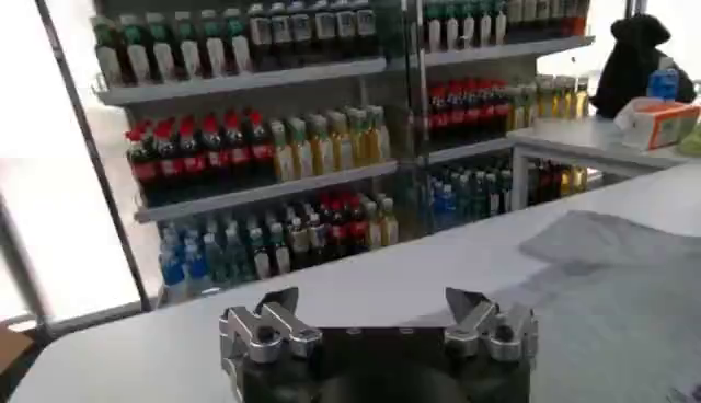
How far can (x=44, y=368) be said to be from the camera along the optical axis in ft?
1.267

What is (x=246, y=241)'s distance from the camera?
128.6 cm

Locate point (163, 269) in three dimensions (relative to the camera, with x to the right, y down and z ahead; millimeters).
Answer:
(-615, 209, 1177)

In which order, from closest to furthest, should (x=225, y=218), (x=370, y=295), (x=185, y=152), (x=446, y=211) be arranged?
(x=370, y=295)
(x=185, y=152)
(x=225, y=218)
(x=446, y=211)

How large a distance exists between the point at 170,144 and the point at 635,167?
4.287 feet

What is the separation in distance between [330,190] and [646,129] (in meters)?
1.018

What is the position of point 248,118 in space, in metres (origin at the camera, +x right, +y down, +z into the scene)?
(-0.353, -0.297, 1.231)

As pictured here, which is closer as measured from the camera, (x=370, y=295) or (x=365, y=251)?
(x=370, y=295)

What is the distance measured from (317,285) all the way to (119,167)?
1.244 meters

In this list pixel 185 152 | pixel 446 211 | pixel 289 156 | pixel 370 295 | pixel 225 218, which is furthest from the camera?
pixel 446 211

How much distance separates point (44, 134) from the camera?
1.493m

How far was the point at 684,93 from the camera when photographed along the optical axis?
1276mm

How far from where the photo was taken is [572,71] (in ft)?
5.428

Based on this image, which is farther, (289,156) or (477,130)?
(477,130)

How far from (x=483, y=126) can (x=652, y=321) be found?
1227mm

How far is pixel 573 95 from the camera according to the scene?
1.559 metres

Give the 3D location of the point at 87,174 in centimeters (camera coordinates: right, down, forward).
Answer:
(-116.8, -13.8, 158.2)

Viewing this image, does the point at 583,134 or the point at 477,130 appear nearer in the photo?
the point at 583,134

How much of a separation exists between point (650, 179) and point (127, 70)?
133.6 centimetres

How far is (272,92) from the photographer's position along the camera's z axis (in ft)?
4.837

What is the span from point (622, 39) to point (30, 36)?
7.265 feet

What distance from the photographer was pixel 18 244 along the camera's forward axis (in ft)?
5.098

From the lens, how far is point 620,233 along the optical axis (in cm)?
51.7
